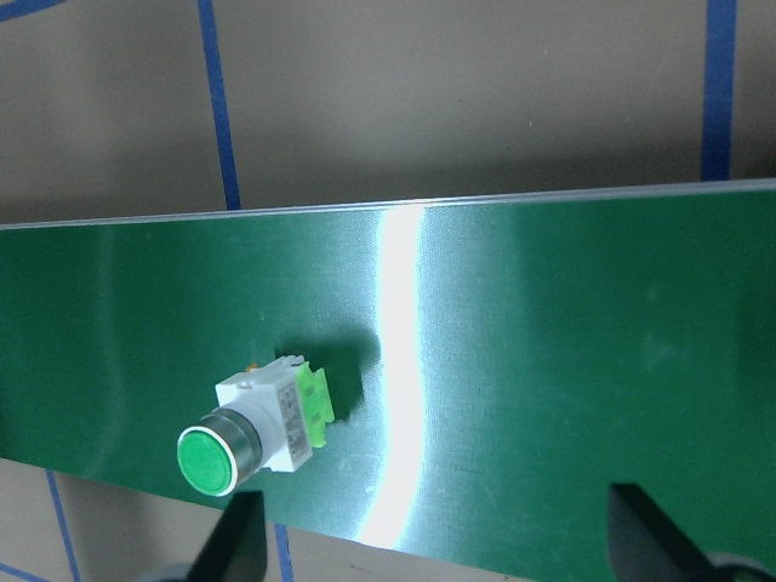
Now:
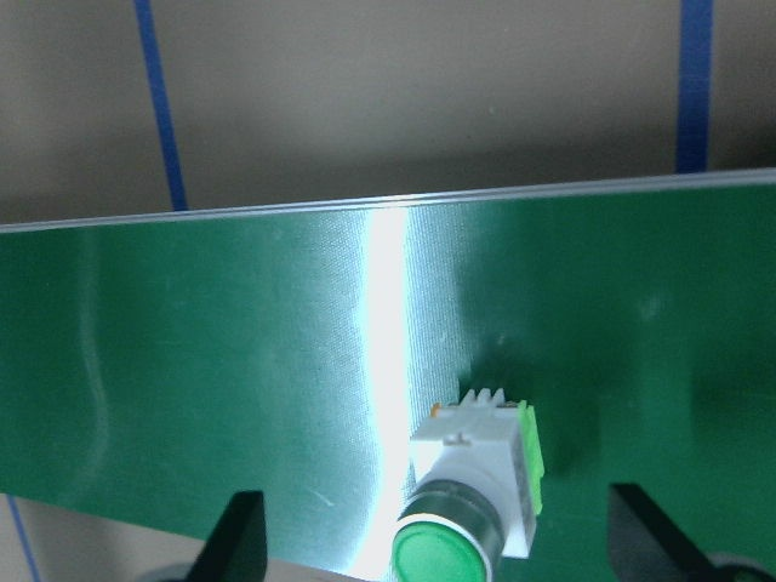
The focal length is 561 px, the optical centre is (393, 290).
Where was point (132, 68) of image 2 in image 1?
[195, 80]
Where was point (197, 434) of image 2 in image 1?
hidden
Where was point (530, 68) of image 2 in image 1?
[567, 87]
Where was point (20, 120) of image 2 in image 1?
[85, 126]
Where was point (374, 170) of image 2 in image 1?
[418, 177]
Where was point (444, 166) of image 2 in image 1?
[484, 175]
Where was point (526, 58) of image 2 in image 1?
[564, 78]
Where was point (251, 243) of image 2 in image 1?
[311, 239]
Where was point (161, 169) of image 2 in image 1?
[217, 173]
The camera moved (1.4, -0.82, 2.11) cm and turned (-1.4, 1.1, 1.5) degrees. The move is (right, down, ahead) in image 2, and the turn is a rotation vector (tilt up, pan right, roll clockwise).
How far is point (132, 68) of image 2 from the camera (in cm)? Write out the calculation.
Same point in image 1: (195, 80)
Lens distortion: small
With the camera's turn undone = (195, 80) rotated by (1.4, -1.1, -1.5) degrees = (175, 68)
Parallax in x = 175 - 132 = 43 px
Pixels from centre = 175 - 393 = -218 px
Depth = (focal length * move right - pixels from centre * move ahead) / parallax = (561 * 1.4 - (-218) * 2.11) / 43 = (785.4 - (-459.98)) / 43 = 1245.38 / 43 = 29.0 cm
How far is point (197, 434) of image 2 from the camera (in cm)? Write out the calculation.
Same point in image 1: hidden, so can't triangulate
Depth by eye ~ 24.9 cm
